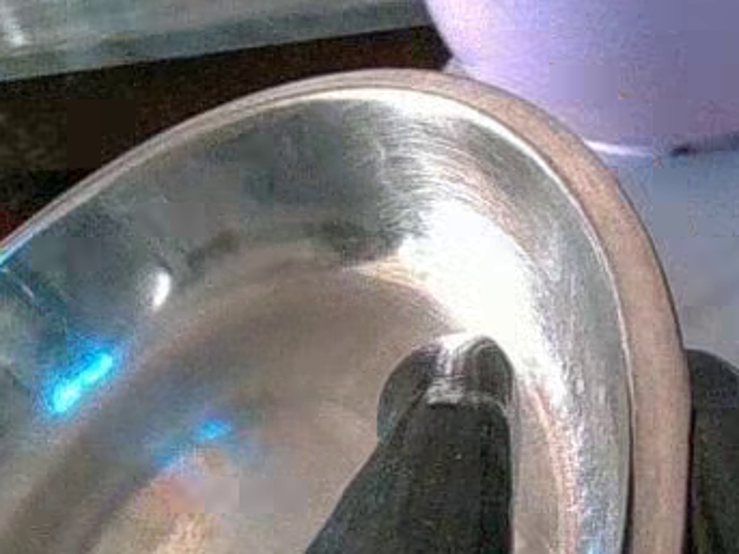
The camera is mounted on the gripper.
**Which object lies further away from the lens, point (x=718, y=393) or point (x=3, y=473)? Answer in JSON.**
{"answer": "point (x=3, y=473)"}

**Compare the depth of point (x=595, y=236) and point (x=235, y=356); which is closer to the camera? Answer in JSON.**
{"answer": "point (x=595, y=236)"}

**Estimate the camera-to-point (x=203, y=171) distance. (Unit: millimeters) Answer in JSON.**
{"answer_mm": 173}

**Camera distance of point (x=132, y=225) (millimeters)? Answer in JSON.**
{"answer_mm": 179}

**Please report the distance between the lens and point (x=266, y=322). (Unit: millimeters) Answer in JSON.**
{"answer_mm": 173}

